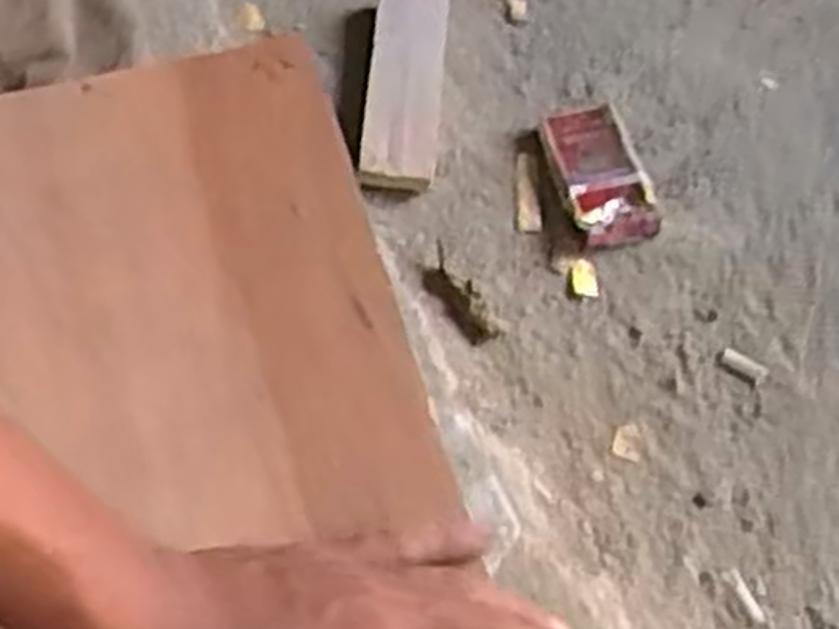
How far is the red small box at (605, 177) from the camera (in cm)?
78.9
